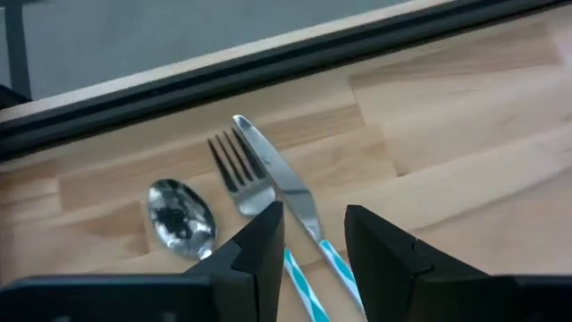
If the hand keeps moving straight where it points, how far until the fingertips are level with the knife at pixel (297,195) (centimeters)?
Approx. 8.9 centimeters.

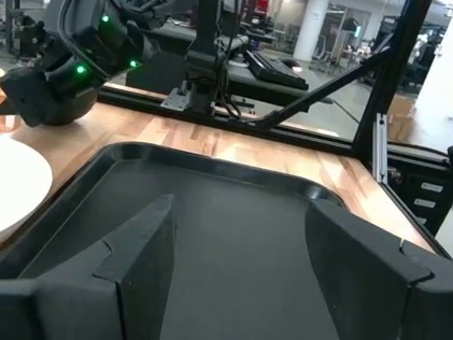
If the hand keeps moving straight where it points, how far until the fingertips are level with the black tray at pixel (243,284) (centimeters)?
Approx. 19.7 centimeters.

